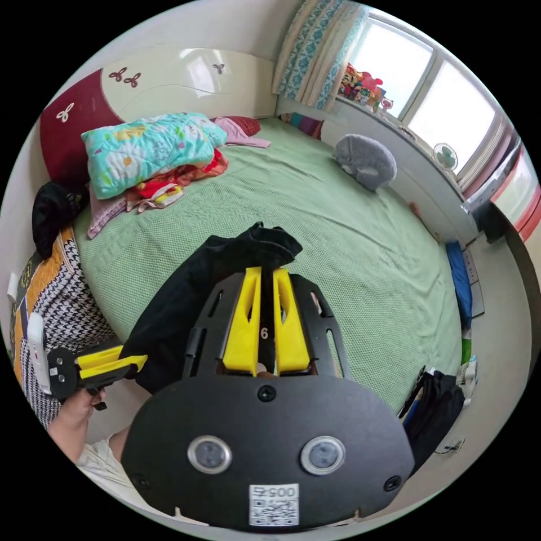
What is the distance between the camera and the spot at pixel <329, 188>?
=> 650mm
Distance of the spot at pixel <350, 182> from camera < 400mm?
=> No
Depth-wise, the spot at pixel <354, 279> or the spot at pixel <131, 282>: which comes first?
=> The spot at pixel <131, 282>
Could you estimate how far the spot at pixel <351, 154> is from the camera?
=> 716mm
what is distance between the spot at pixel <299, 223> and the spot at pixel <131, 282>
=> 508mm
